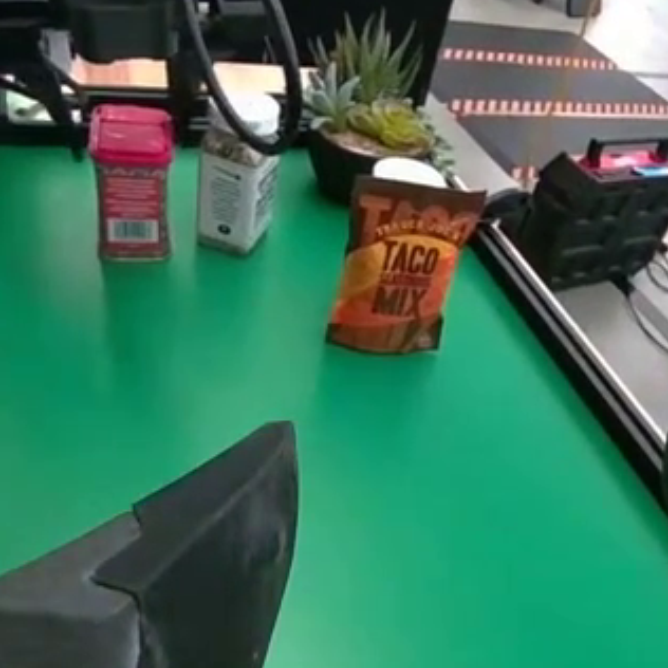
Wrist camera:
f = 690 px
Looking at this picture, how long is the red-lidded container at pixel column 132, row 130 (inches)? I'd put the red-lidded container at pixel column 132, row 130 at 3.9 inches.
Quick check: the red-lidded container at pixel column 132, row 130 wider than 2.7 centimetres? yes
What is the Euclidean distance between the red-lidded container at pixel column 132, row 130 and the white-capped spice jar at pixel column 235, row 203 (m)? Close to 0.078 metres.
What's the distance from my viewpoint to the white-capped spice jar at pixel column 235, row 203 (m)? 0.471 metres or so.
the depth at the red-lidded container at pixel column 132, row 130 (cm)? Its depth is about 43.3 centimetres.
